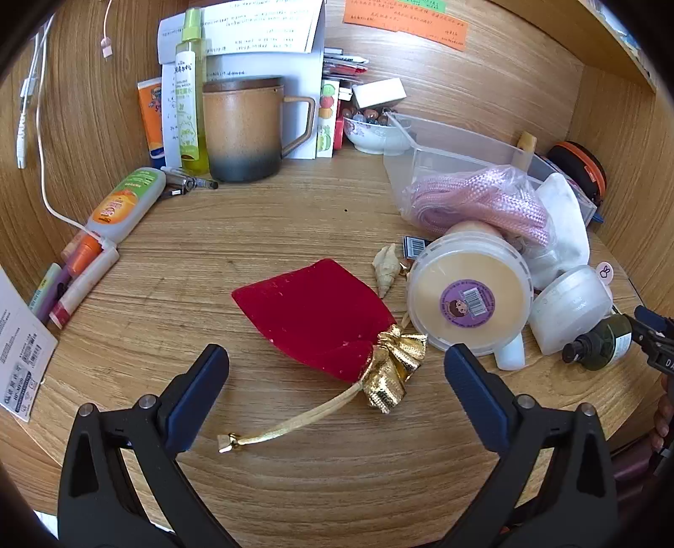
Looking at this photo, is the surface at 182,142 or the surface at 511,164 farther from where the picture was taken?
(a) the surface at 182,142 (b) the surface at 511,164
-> b
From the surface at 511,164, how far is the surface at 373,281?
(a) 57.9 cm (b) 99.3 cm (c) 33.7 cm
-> c
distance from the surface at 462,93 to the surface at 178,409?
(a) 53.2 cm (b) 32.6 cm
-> a
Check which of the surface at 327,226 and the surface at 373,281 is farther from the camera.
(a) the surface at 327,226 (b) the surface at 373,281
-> a
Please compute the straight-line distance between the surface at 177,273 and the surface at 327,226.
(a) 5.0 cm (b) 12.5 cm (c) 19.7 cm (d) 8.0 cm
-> b
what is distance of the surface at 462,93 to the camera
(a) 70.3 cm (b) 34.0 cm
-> b
